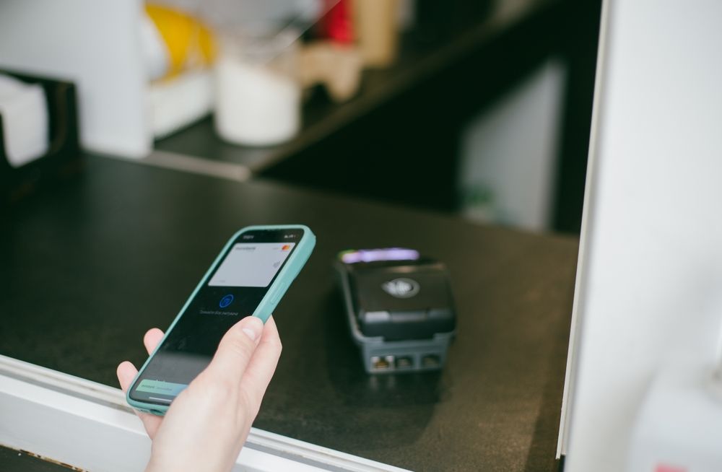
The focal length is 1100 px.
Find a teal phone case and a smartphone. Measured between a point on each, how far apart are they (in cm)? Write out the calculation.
Teal phone case: pixel (260, 309), depth ≈ 61.6 cm
Smartphone: pixel (221, 308), depth ≈ 63.5 cm
Difference across the image ≈ 2.4 cm
Depth difference = 63.5 − 61.6 = 1.9 cm
Straight-line distance = √(difference across the image² + depth difference²) = √(2.4² + 1.9²) = 3.1 cm
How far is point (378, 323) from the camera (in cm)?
66.0
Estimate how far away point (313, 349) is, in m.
0.70
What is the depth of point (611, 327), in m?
0.55
